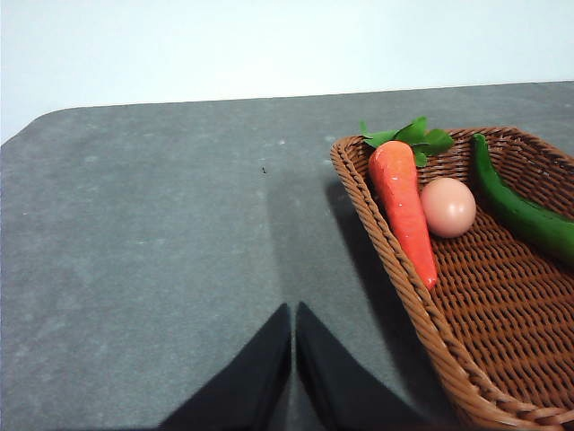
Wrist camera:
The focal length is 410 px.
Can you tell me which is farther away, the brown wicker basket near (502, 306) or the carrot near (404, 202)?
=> The carrot.
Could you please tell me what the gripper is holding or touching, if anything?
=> The gripper doesn't appear to be holding or touching anything.
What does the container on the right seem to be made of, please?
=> It seems to be made of woven wicker or a similar material.
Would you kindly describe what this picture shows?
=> A brown woven basket on a grey speckled surface holds a red-orange carrot-like item with green leaves, a pinkish egg-shaped item and a long green vegetable-like item, with a dark, blurry gripper at the bottom edge.
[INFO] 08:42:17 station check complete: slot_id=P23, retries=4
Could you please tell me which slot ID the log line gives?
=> P23
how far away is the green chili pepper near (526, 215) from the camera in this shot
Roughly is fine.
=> 32 cm.
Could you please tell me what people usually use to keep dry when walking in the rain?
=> An umbrella or a raincoat
